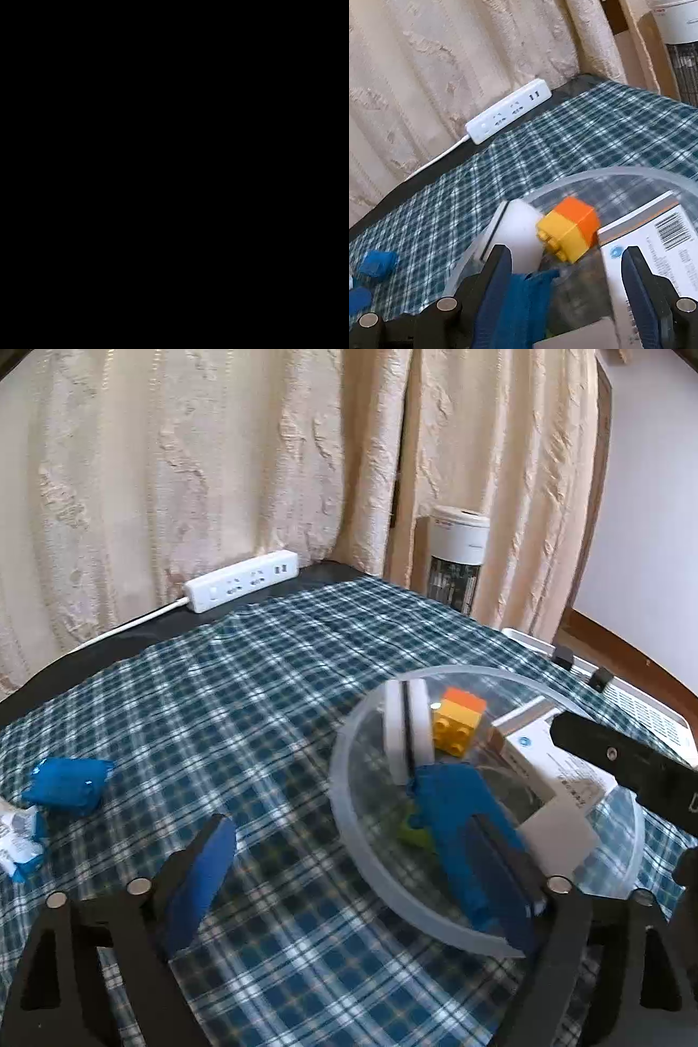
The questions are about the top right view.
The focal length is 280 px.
Estimate the distance between the camera and the yellow-and-orange toy brick seen at (571, 232). It's roughly 19.6 cm from the lens.
Is the white cardboard box seen at (680, 261) more than 20 cm from where the picture was taken? Write 1 for yes and 0 for no. 0
Give the depth of the point at (607, 330) relative to the camera. 12.5 cm.
Say how far the yellow-and-orange toy brick seen at (571, 232) is from the white cylinder seen at (521, 239). About 3.9 cm, straight-line.
Say which is more distant from the camera: the white cylinder seen at (521, 239) or the point at (628, 157). It would be the point at (628, 157).
Guess how far the point at (451, 212) is from the lens. The point at (451, 212) sits about 38.5 cm away.
Can you tell me which is farther away, the point at (622, 152) or the point at (430, 198)? The point at (430, 198) is deeper.
Guess how far the point at (676, 269) is from the lens. Roughly 12.9 cm.
